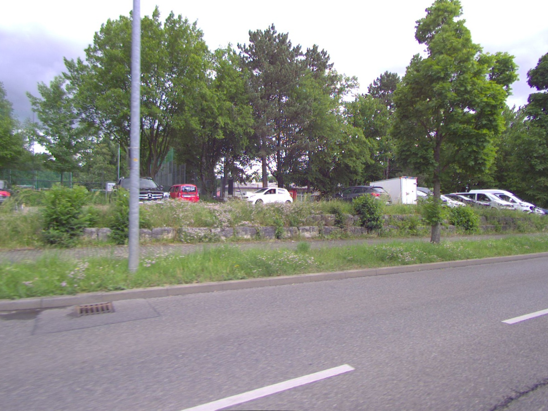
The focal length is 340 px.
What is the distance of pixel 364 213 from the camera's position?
50.4 ft

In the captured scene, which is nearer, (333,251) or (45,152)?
(333,251)

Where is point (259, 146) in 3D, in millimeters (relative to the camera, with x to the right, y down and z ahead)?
(-1274, -4867, 28853)

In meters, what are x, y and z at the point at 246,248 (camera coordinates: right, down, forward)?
(-0.68, 1.00, 8.18)

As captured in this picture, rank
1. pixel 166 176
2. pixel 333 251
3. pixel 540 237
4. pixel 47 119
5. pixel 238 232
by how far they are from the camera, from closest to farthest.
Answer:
pixel 333 251
pixel 238 232
pixel 540 237
pixel 47 119
pixel 166 176

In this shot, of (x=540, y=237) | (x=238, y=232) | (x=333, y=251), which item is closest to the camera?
(x=333, y=251)

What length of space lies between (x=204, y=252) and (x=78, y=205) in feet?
16.1

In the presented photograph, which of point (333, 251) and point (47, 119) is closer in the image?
point (333, 251)

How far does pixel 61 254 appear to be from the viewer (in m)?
6.45

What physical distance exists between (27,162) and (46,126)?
138 inches

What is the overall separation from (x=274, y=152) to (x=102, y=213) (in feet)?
81.4

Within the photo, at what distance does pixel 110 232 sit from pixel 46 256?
3.33 m

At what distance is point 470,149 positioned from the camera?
10.6m

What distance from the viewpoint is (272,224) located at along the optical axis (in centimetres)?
1270

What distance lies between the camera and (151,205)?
38.1 ft

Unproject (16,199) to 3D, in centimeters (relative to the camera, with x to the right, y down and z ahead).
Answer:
(-709, -16, 898)

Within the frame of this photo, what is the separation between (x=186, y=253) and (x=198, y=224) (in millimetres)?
3629

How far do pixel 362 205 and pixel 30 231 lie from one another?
12623 mm

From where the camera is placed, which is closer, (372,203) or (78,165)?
(372,203)

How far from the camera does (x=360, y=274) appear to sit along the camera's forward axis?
769 centimetres

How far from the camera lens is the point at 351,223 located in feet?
49.0

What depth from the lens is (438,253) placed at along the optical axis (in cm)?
1056

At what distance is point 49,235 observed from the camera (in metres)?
8.45
